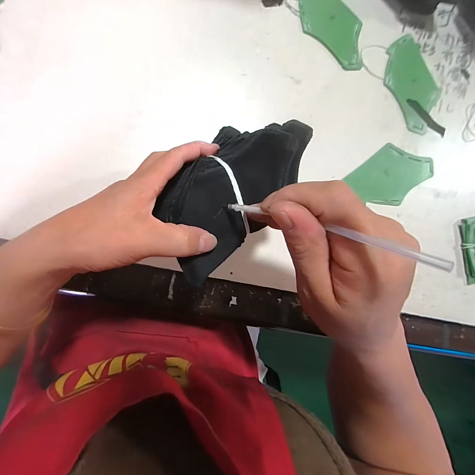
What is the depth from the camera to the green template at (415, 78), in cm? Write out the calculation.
Edge pixels: (387, 48), (426, 132)
Actual span parallel to the image plane ≈ 12.3 cm
Span in the image = √((426 − 387)² + (132 − 48)²) = 93 px
Focal length ≈ 250 px
Depth = focal length × actual span ÷ span in the image = 250 × 12.3 ÷ 93 = 33.1 cm
